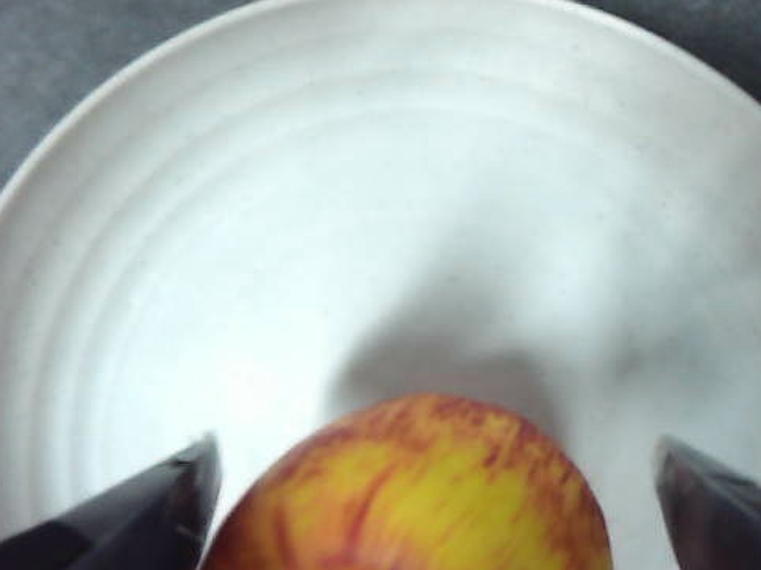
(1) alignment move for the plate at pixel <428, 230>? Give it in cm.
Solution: 0.2 centimetres left / 3.4 centimetres up
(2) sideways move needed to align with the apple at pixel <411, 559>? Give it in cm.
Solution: 0.4 centimetres left
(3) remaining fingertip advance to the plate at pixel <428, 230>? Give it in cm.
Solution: ~4.0 centimetres
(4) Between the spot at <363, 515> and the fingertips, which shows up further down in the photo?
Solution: the spot at <363, 515>
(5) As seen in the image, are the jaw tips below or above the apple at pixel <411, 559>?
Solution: above
